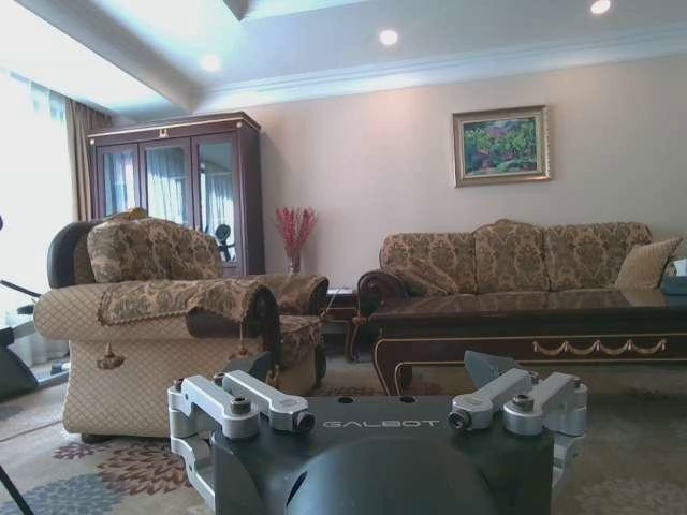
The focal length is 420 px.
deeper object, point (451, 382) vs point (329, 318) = point (329, 318)
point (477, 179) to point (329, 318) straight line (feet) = 6.0
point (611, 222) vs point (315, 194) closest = point (611, 222)
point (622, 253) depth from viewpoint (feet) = 10.2
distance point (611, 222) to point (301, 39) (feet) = 9.2
